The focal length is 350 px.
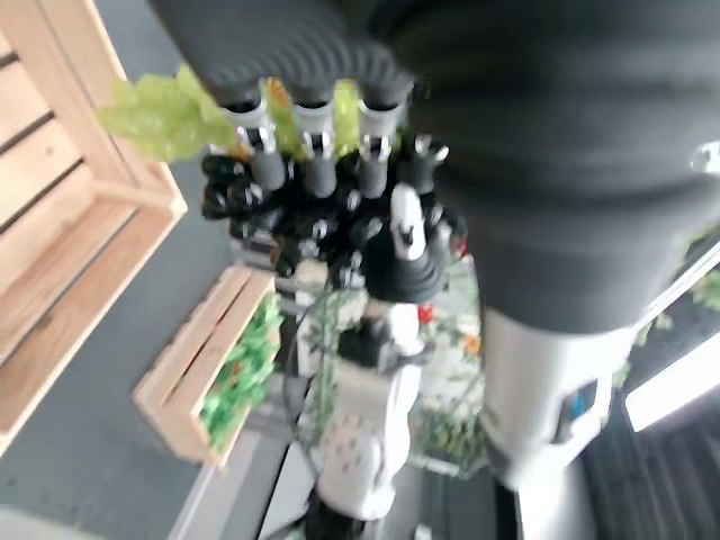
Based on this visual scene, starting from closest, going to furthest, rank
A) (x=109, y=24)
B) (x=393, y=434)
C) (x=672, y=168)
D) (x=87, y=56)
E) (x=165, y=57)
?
(x=672, y=168), (x=393, y=434), (x=87, y=56), (x=109, y=24), (x=165, y=57)

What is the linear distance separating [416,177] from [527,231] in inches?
4.14

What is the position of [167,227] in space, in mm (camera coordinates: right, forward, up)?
(-254, 444, 77)

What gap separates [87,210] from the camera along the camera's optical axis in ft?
1.478

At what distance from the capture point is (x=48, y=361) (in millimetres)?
314

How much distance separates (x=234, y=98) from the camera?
3.65 inches

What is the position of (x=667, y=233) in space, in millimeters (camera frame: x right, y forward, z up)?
(52, 62, 10)

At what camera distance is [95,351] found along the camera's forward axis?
487mm

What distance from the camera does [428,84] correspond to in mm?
63

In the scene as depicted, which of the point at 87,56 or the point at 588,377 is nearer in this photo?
the point at 588,377

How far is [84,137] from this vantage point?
1.376 feet

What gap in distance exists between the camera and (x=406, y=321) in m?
0.232

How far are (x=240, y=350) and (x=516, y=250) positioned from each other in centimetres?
74.3

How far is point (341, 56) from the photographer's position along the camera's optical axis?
0.233ft

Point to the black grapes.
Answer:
(281, 224)

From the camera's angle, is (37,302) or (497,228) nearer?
(497,228)

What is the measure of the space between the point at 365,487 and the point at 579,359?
25.2 centimetres

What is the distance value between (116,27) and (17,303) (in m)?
0.347
